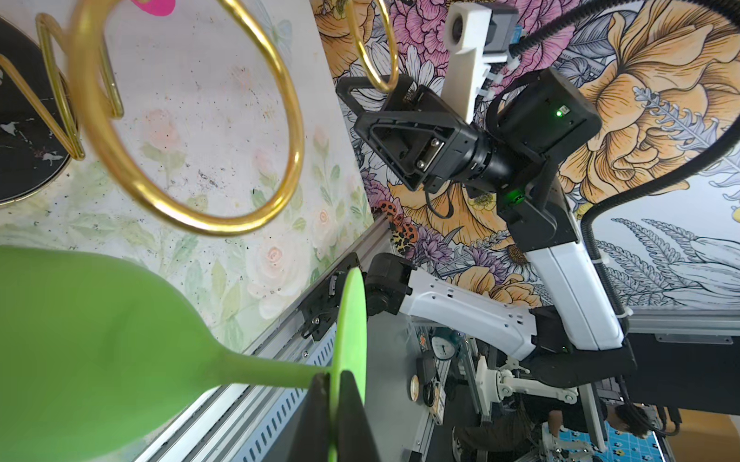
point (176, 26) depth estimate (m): 0.367
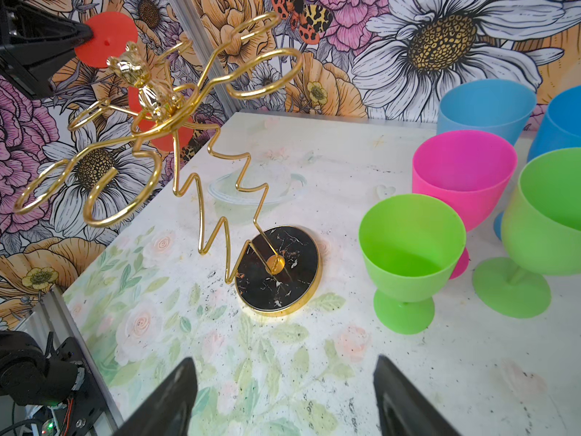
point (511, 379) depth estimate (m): 0.260
